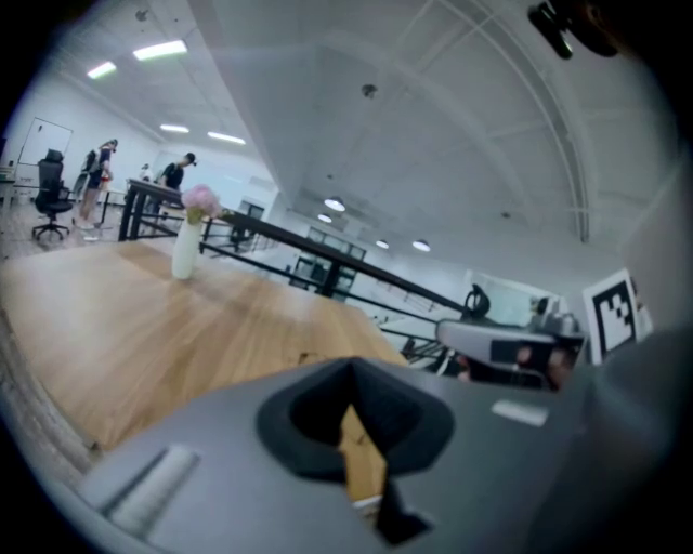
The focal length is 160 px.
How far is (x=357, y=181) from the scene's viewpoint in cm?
421.6

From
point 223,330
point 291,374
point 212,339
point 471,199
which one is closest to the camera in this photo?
point 291,374

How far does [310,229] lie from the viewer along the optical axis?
7049 mm

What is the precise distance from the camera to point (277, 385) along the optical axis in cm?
6.2

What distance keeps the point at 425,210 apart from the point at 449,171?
5.468 feet

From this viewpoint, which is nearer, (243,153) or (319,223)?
(243,153)

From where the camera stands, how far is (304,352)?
1.176 feet

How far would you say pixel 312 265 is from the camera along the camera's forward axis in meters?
7.10

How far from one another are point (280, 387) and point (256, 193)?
5.78 m

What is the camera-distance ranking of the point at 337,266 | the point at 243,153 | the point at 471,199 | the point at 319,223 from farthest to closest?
the point at 319,223 > the point at 243,153 > the point at 471,199 > the point at 337,266

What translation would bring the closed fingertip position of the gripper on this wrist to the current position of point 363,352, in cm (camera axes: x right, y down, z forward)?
(3.7, 17.6, 35.7)

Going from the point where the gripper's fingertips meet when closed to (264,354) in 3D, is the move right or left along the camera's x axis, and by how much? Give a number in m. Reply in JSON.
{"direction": "left", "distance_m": 0.181}

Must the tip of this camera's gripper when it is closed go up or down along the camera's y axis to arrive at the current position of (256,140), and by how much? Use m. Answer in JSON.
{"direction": "up", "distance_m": 2.149}

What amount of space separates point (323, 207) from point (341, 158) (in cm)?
304.4

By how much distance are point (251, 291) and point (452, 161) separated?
381.5 centimetres

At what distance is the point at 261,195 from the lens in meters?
4.43

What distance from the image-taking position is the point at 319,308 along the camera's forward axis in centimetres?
67.2

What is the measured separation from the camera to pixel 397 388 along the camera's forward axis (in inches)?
2.49

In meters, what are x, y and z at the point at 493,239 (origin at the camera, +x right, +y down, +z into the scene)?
(4.233, -1.086, 3.785)

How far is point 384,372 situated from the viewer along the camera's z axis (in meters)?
0.08

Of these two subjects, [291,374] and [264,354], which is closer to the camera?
[291,374]

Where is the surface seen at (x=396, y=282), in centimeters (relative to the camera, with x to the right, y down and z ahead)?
(33.1, 4.3, 108.6)

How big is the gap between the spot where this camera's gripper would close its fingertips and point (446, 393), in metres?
0.07

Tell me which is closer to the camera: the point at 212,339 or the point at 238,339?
the point at 212,339

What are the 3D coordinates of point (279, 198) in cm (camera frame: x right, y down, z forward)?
(-224.2, -257.0, 482.2)

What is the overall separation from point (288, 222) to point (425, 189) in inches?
212.58

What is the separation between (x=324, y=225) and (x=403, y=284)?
262.72 inches
